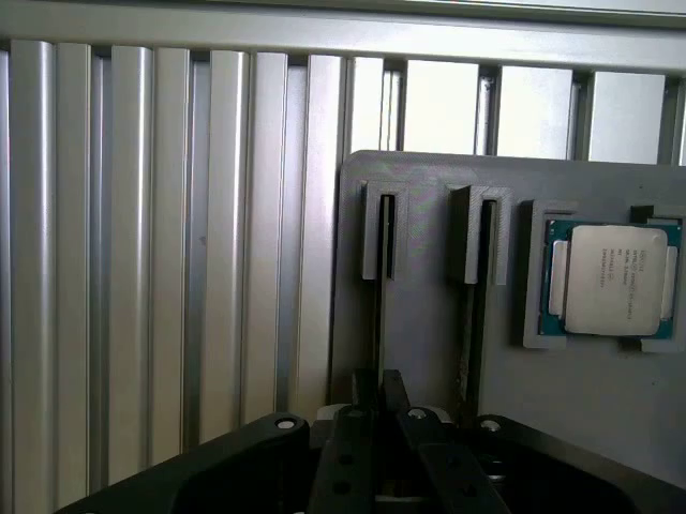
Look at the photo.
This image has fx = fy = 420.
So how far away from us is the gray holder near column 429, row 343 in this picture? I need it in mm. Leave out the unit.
173

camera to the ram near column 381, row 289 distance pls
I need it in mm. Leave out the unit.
152

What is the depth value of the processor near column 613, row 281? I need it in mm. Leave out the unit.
158

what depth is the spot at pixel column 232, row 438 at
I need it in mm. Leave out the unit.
95

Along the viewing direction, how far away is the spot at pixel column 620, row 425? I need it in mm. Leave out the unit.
176

